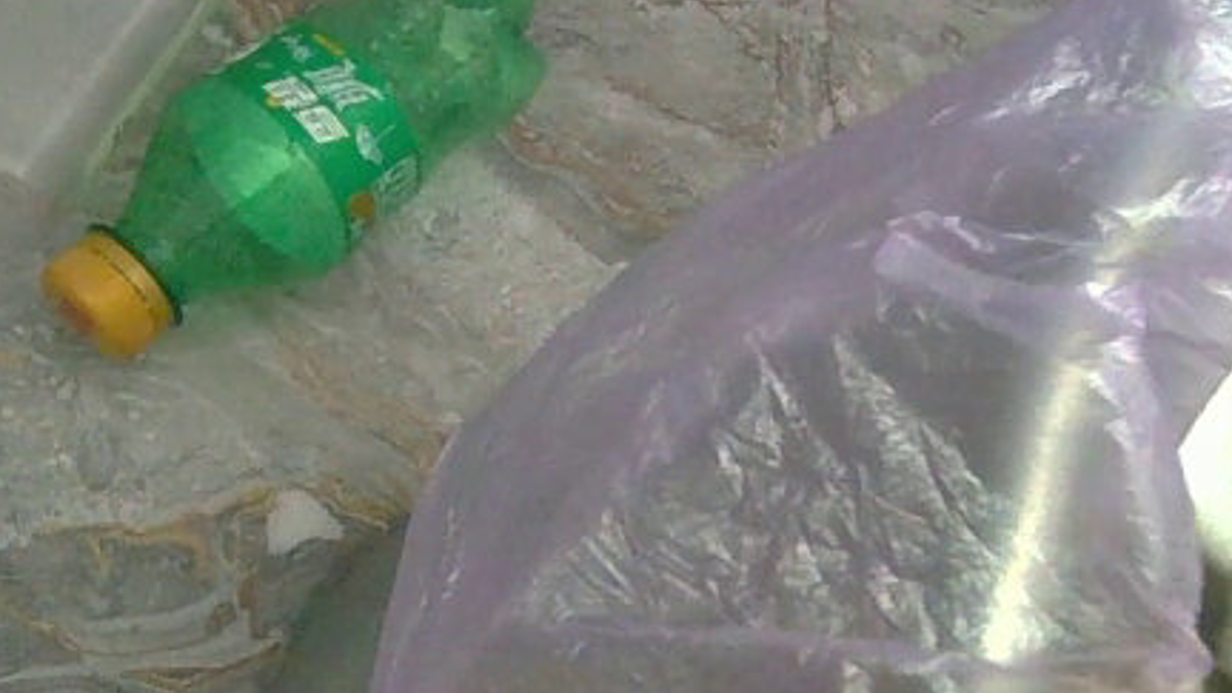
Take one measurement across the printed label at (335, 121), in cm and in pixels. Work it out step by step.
Actual size ≈ 5.3 cm
Endpoints: (274, 40), (397, 204)
Size in pixels = √((397 - 274)² + (204 - 40)²) = 205 px
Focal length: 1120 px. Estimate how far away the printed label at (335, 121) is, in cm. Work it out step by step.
Distance from the camera = focal length × actual size / size in pixels = 1120 × 5.3 / 205 = 29.0 cm
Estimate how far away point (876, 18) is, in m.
0.501
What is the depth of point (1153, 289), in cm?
6.6
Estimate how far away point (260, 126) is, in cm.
28.2
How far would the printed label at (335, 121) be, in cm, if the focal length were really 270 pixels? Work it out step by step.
Distance from the camera = focal length × actual size / size in pixels = 270 × 5.3 / 205 = 7.0 cm
